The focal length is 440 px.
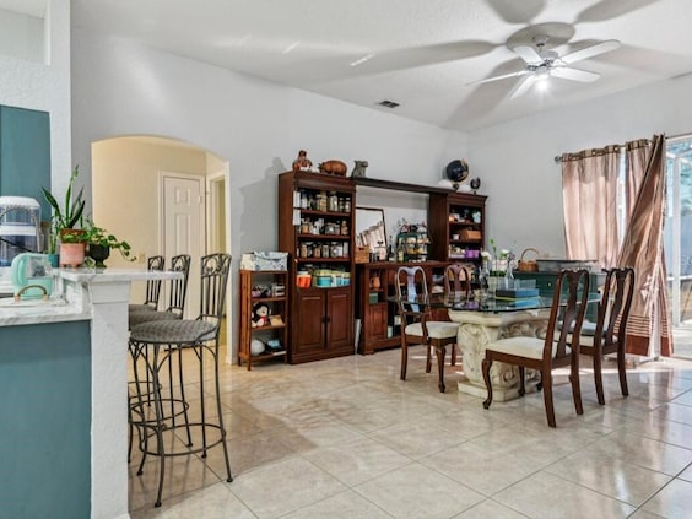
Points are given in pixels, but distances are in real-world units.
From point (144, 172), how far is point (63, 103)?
8.61 feet

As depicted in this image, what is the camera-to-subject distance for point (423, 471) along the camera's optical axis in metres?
2.39

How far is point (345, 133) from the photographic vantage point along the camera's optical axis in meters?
5.63

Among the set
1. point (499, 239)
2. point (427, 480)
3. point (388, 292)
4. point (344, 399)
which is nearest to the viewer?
point (427, 480)

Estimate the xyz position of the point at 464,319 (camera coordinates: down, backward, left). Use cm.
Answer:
(49, -362, -97)

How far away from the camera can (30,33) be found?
348 cm

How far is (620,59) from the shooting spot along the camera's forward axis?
14.4 feet

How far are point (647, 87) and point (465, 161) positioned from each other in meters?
2.41

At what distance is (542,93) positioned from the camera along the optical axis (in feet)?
17.4

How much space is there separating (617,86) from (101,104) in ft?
17.9

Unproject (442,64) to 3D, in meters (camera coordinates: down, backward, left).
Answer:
(-1.98, -4.50, -0.98)

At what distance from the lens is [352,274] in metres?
5.19

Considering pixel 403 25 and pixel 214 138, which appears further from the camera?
pixel 214 138

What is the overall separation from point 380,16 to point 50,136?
2629mm

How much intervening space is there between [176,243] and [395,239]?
2953mm

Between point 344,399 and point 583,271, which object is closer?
point 583,271

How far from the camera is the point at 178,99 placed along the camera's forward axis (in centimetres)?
436

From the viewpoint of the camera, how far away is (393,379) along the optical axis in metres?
4.13

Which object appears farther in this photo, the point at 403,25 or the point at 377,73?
the point at 377,73

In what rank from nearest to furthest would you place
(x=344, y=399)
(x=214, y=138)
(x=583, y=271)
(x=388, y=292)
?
(x=583, y=271)
(x=344, y=399)
(x=214, y=138)
(x=388, y=292)

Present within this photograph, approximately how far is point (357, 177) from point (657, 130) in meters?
3.40

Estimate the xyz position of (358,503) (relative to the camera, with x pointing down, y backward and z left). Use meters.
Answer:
(1.15, -2.09, -0.06)

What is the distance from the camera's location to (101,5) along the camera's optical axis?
3.43 meters
